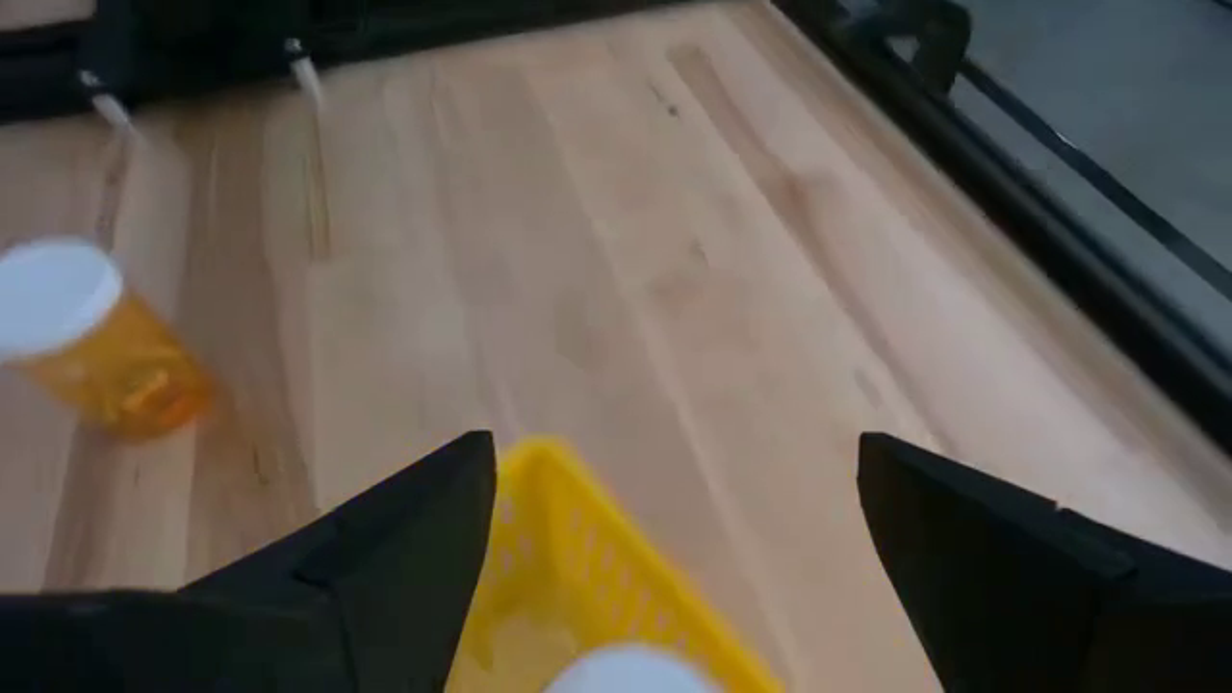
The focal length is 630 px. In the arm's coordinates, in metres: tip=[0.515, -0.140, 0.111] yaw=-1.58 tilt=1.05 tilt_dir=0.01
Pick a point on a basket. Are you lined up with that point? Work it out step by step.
Basket: pixel (580, 590)
Going straight down, the gripper lands at: (680, 567)
Gap right in the picture ≈ -0.029 m
Gap up in the picture ≈ 0.011 m, after correcting for the viewing angle (in raw pixels, the point is below the landing spot)
Picture right, in the arm's axes = (cos(yaw), sin(yaw)) = (cos(-1.58), sin(-1.58)) = (-0.009, -1.000)
Picture up, in the arm's axes = (-sin(yaw), cos(yaw)) = (1.000, -0.009)
Move = gap right × picture right + gap up × picture up = -0.029 × (-0.009, -1.000) + 0.011 × (1.000, -0.009) = (0.011, 0.029) m
Goal = tip + move = (0.515, -0.140) + (0.011, 0.029) = (0.526, -0.111) m
Length of the move = √(0.011² + 0.029²) = 0.031 m
Lined up (within 0.02 m)? 0.031 ≥ 0.02, so no
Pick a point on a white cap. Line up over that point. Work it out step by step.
White cap: pixel (62, 285)
Going straight down, the gripper lands at: (680, 567)
Gap right in the picture ≈ -0.191 m
Gap up in the picture ≈ 0.085 m
Picture right, in the arm's axes = (cos(yaw), sin(yaw)) = (cos(-1.58), sin(-1.58)) = (-0.009, -1.000)
Picture up, in the arm's axes = (-sin(yaw), cos(yaw)) = (1.000, -0.009)
Move = gap right × picture right + gap up × picture up = -0.191 × (-0.009, -1.000) + 0.085 × (1.000, -0.009) = (0.087, 0.190) m
Goal = tip + move = (0.515, -0.140) + (0.087, 0.190) = (0.602, 0.050) m
Length of the move = √(0.087² + 0.190²) = 0.209 m
Already lined up (within 0.02 m)? 0.209 ≥ 0.02, so no
